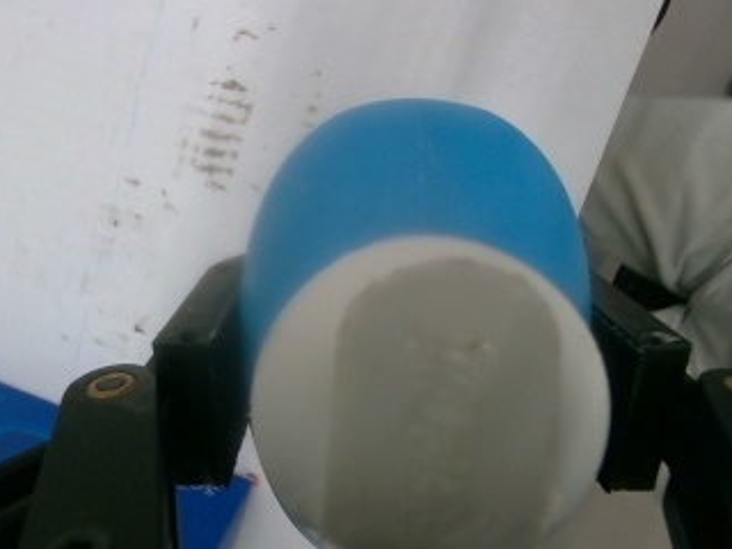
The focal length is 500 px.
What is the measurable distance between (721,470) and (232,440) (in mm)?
70

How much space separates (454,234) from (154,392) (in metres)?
0.048

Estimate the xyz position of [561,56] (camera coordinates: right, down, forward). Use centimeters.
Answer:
(12.1, -13.5, 31.1)

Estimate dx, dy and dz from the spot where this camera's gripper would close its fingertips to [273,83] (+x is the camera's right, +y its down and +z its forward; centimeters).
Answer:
(-6.6, -13.2, 20.7)

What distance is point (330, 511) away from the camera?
0.213ft

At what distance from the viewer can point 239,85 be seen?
32.3 centimetres

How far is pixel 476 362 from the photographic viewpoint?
2.50 inches

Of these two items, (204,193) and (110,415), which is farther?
(204,193)

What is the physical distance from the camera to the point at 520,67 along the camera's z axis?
313mm

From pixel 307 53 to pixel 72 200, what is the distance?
0.629ft

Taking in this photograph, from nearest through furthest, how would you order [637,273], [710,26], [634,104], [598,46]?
1. [598,46]
2. [634,104]
3. [637,273]
4. [710,26]

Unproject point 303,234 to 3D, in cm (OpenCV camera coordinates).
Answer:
(-1.0, -0.6, 7.5)

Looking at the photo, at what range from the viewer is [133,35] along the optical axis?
1.057ft

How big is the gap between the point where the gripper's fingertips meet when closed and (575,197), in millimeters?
251

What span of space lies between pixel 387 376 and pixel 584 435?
27 mm

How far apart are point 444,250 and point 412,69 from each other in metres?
0.282

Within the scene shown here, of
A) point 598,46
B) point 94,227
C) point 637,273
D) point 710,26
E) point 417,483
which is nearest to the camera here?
point 417,483

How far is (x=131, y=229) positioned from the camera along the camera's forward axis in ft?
1.108

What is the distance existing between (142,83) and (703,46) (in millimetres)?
1045

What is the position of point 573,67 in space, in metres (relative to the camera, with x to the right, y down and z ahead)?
(0.128, -0.128, 0.312)

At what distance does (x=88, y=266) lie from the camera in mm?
343

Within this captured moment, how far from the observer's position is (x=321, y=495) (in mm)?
65

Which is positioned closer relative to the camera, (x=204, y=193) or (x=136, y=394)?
(x=136, y=394)

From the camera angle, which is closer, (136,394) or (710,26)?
(136,394)

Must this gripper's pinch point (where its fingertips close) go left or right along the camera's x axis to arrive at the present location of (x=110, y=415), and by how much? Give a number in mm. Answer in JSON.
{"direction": "left", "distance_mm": 39}

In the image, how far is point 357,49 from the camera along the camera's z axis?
31.6 centimetres

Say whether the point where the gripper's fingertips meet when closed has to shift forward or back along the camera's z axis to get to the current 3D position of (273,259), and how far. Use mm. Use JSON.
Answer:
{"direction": "back", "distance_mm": 36}
